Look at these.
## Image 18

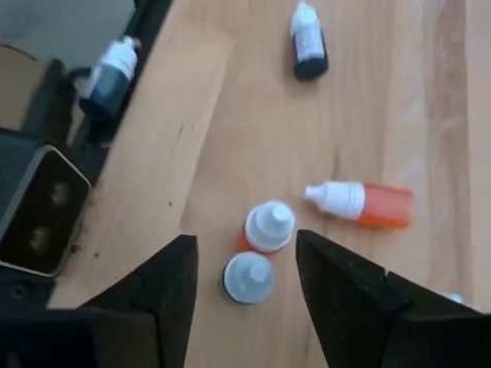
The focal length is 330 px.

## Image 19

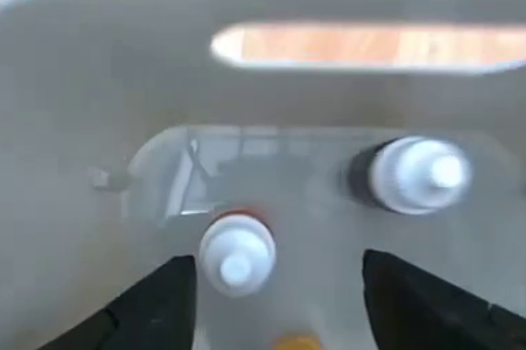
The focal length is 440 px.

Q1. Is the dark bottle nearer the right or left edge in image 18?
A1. Left

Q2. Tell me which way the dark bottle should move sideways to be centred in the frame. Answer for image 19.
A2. Left

